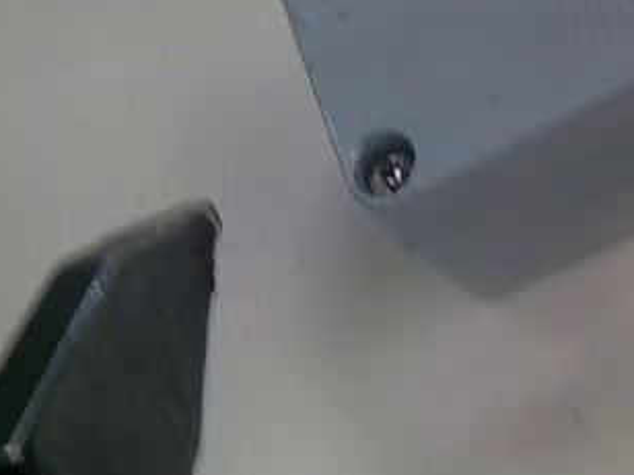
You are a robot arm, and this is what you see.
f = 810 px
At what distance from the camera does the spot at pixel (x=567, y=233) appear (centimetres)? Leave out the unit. 10.4
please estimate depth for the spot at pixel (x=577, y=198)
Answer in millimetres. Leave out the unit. 98
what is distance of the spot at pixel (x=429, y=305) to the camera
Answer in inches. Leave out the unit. 5.0
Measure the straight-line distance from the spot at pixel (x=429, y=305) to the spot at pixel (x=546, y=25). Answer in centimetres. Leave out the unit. 5.7
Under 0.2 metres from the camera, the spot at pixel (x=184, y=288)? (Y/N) Y
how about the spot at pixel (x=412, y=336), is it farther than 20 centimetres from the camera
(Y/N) N
